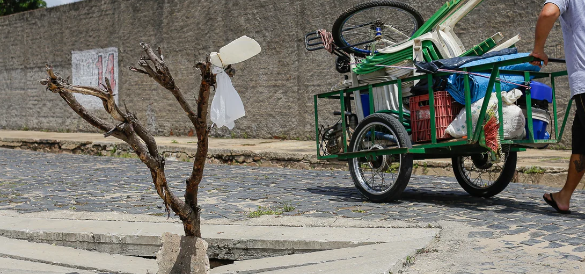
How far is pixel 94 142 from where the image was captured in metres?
12.1

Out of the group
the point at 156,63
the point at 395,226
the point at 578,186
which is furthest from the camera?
the point at 578,186

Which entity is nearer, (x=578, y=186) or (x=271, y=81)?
(x=578, y=186)

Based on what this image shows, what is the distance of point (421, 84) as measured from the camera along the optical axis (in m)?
5.28

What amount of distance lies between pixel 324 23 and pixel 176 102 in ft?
12.9

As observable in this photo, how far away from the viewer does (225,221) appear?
4861 millimetres

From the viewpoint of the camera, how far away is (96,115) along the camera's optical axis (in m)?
15.0

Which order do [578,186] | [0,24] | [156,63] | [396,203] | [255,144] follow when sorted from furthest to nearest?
1. [0,24]
2. [255,144]
3. [578,186]
4. [396,203]
5. [156,63]

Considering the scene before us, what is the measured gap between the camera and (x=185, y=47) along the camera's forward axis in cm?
1320

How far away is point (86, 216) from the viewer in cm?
521

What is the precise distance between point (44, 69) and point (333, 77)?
864 centimetres

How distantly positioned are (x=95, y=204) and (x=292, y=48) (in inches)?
255

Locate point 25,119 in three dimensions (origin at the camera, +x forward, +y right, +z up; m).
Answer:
(16.73, -7.18, 0.47)

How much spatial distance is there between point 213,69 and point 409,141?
2509 mm

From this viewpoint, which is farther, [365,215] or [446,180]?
[446,180]

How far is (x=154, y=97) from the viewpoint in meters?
13.9

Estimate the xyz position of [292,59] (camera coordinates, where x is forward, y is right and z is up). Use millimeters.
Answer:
(11600, -4, 1458)

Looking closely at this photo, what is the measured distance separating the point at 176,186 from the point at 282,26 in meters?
5.69

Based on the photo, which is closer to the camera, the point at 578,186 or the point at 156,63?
the point at 156,63

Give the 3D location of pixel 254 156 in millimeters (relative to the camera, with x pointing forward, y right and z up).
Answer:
(9721, -597, -301)

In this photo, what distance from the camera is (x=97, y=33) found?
15028 millimetres

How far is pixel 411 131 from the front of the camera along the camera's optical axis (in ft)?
17.8

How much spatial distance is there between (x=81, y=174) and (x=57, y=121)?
834 cm
